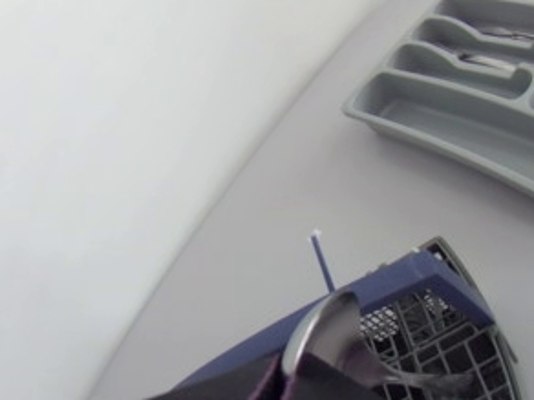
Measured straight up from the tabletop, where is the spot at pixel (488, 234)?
0.0 centimeters

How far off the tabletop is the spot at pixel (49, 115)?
34.2 centimeters

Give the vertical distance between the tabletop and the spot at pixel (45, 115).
34.9 centimeters

